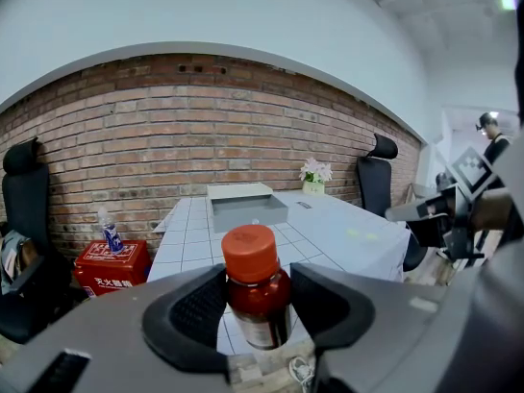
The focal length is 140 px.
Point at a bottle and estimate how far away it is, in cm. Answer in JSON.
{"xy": [257, 285], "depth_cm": 8.7}
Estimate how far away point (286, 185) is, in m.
0.851
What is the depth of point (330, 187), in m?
0.977
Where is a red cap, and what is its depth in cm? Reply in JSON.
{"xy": [248, 248], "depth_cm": 8.4}
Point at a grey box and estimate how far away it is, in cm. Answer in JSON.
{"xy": [263, 211], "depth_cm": 43.1}
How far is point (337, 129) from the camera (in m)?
0.868
